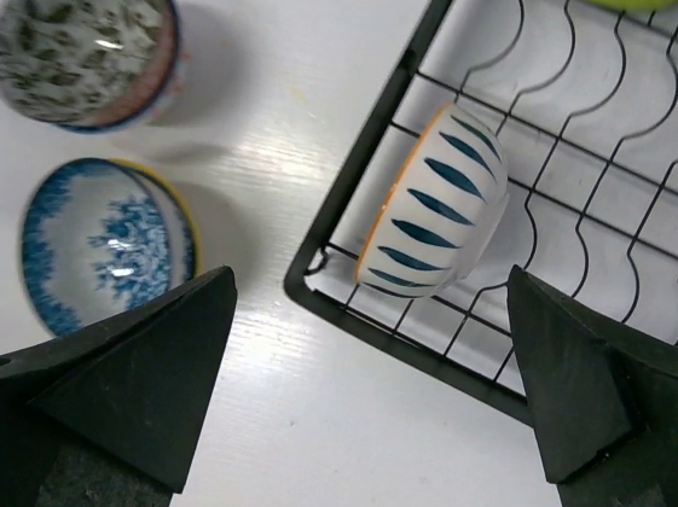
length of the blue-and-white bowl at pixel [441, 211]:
96 millimeters
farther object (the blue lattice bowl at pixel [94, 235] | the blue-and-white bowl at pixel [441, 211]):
the blue lattice bowl
